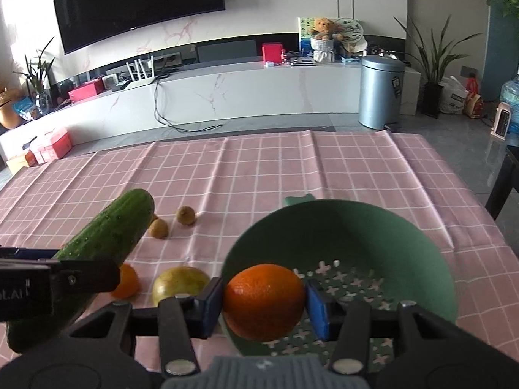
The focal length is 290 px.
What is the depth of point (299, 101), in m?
1.651
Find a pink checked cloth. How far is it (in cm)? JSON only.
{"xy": [269, 166], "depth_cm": 49.8}
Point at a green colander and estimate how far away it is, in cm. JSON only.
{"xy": [413, 235], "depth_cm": 25.6}
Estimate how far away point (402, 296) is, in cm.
26.8
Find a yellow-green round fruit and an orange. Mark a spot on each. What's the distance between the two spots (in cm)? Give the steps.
Yellow-green round fruit: pixel (180, 284), depth ≈ 25.0 cm
Orange: pixel (265, 301), depth ≈ 12.1 cm
Gap across the image ≈ 8.2 cm
Depth gap = 25.0 - 12.1 = 12.9 cm
Distance = √(gap across the image² + depth gap²) = √(8.2² + 12.9²) = 15.3 cm
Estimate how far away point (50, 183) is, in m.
0.555
